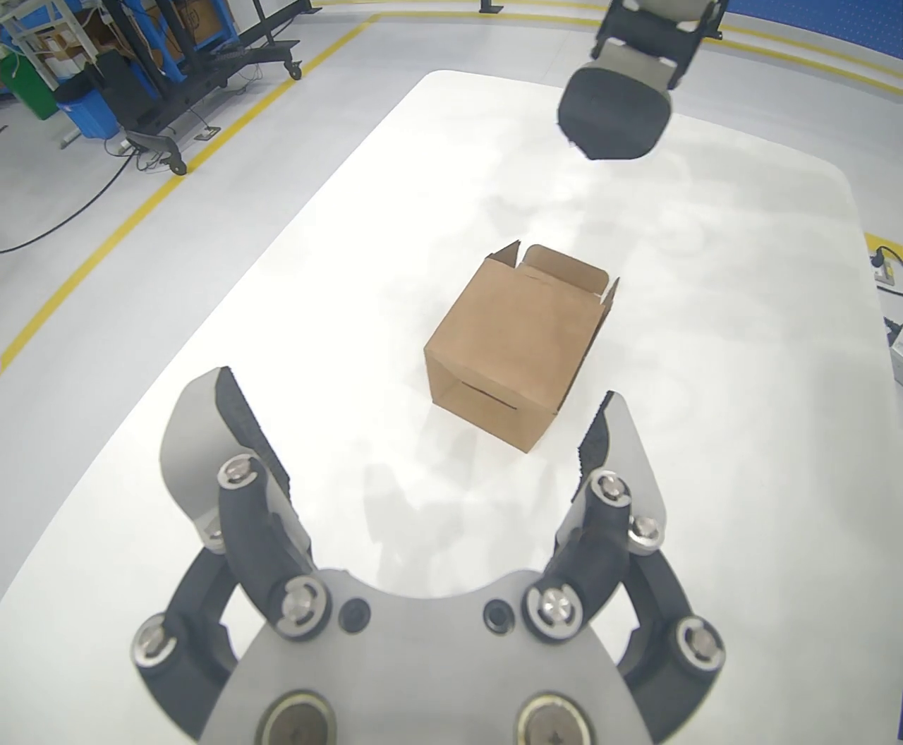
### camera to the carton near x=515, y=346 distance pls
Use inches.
Estimated at 7.4 inches.

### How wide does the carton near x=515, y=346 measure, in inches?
Roughly 3.2 inches.

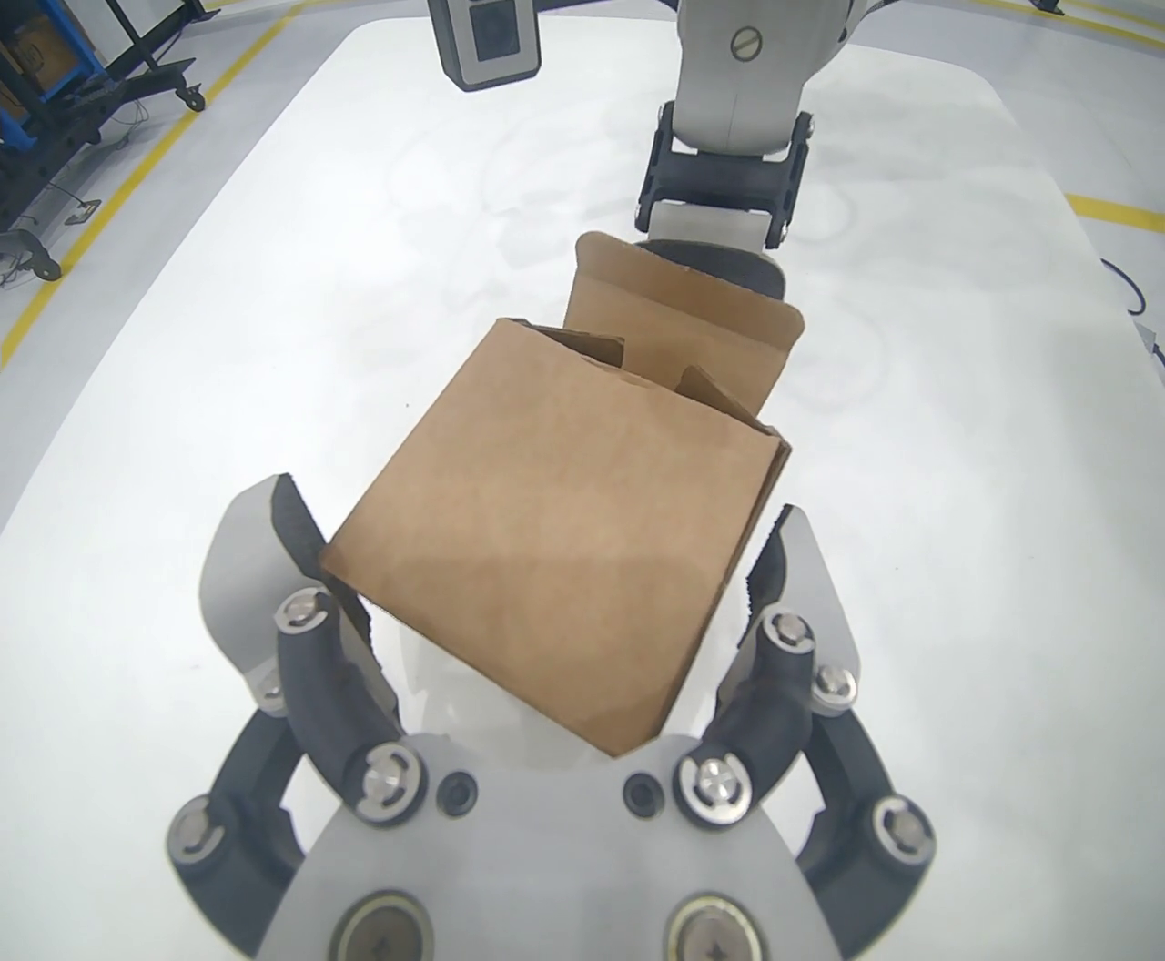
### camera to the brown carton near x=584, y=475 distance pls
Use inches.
Estimated at 4.0 inches.

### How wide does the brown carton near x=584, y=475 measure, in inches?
Roughly 3.2 inches.

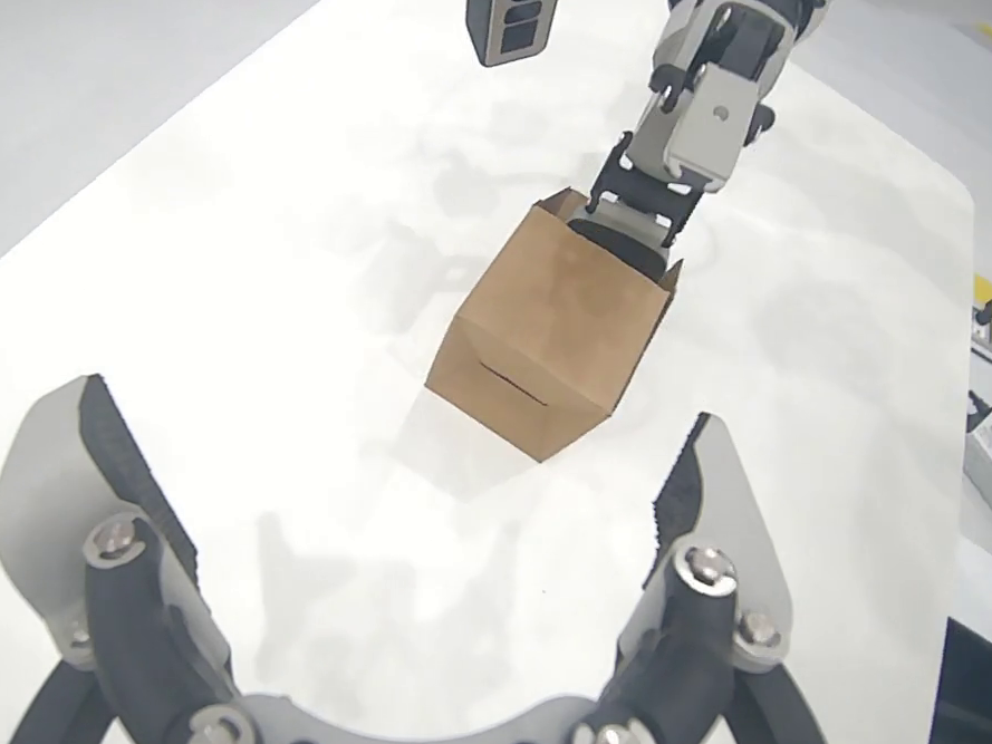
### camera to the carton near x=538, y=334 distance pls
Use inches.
Estimated at 9.4 inches.

